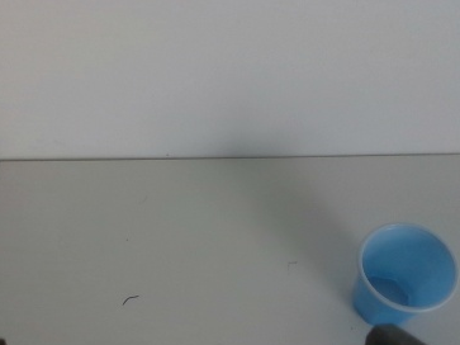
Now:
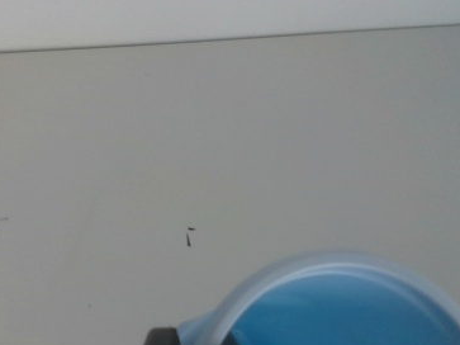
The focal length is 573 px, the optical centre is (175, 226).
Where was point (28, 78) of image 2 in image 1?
[315, 167]
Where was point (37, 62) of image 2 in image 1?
[321, 157]
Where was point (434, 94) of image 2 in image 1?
out of view
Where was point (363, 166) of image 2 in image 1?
out of view
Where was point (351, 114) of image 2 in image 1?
out of view
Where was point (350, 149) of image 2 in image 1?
out of view
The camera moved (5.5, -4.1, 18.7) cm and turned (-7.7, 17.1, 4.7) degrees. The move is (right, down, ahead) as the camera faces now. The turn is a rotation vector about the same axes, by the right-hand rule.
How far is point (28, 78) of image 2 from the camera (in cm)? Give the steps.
In image 1: (315, 167)
Lens distortion: small
With the camera's turn undone = (315, 167) rotated by (7.7, -17.1, -4.7) degrees = (134, 85)
Disparity in x = 134 - 28 = 106 px
Pixels from centre = 134 - 175 = -41 px
Depth = (focal length * move right - pixels from centre * move ahead) / disparity = (573 * 5.5 - (-41) * 18.7) / 106 = (3151.5 - (-766.7)) / 106 = 3918.2 / 106 = 37.0 cm
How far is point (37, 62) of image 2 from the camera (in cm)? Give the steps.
In image 1: (321, 157)
Lens distortion: small
With the camera's turn undone = (321, 157) rotated by (7.7, -17.1, -4.7) degrees = (139, 75)
Disparity in x = 139 - 37 = 102 px
Pixels from centre = 139 - 175 = -36 px
Depth = (focal length * move right - pixels from centre * move ahead) / disparity = (573 * 5.5 - (-36) * 18.7) / 102 = (3151.5 - (-673.2)) / 102 = 3824.7 / 102 = 37.5 cm
